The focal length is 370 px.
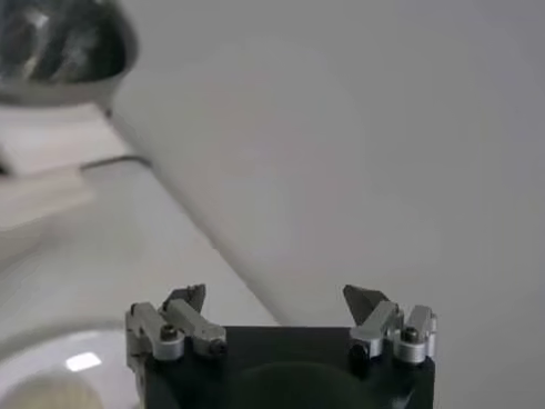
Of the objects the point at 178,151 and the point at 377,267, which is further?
the point at 178,151

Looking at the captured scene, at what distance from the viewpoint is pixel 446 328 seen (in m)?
0.44

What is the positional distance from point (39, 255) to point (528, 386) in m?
0.54

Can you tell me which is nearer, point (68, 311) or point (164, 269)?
point (68, 311)

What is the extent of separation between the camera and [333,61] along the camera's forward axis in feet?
1.43

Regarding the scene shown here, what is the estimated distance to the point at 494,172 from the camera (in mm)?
383

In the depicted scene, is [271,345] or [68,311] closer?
[271,345]

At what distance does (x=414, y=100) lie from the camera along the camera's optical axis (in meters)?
0.40

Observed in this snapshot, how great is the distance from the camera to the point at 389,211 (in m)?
0.44

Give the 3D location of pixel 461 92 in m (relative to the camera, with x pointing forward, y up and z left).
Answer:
(0.378, 0.113, -0.190)

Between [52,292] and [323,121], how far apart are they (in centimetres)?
34.6

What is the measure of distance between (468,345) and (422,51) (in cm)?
33.4

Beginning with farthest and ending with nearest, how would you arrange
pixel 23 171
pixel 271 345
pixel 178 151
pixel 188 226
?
pixel 178 151 → pixel 188 226 → pixel 23 171 → pixel 271 345

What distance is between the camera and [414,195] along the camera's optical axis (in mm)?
425

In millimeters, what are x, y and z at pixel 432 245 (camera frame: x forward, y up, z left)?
(428, -47, -183)

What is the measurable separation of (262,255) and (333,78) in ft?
0.86

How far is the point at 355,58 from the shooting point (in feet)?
1.39

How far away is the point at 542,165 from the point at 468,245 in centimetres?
10.5

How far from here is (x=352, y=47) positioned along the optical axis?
0.42 meters

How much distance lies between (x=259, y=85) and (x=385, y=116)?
0.17 metres

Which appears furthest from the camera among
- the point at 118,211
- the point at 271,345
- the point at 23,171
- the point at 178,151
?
the point at 178,151

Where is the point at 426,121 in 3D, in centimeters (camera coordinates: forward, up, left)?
(39.6, 8.8, -16.3)

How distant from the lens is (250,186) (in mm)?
535
